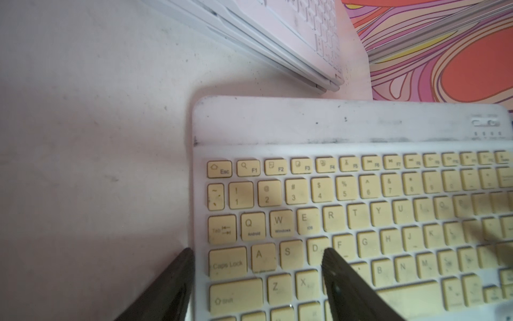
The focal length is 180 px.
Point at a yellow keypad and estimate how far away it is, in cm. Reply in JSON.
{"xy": [325, 163], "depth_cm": 11.7}
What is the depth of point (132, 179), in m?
0.080
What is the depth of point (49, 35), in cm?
6.5
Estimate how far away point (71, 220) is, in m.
0.065
